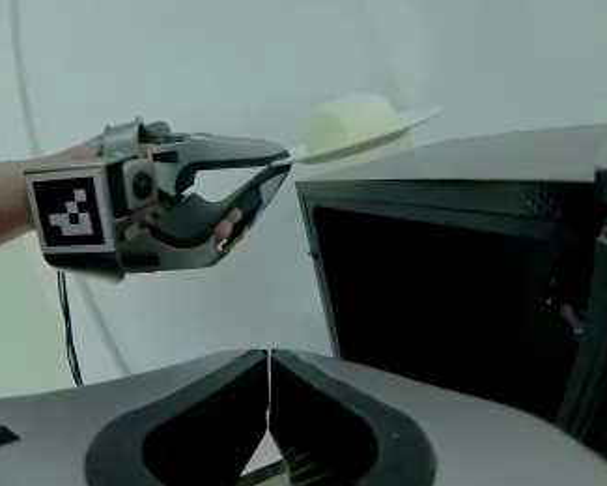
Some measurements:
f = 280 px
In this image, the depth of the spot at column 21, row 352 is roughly 55.2 centimetres.
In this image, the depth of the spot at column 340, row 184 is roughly 29.6 centimetres.
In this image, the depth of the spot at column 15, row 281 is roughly 52.3 centimetres.
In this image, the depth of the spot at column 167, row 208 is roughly 19.4 centimetres.
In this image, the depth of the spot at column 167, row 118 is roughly 57.0 centimetres.
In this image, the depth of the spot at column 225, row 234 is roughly 18.7 centimetres.
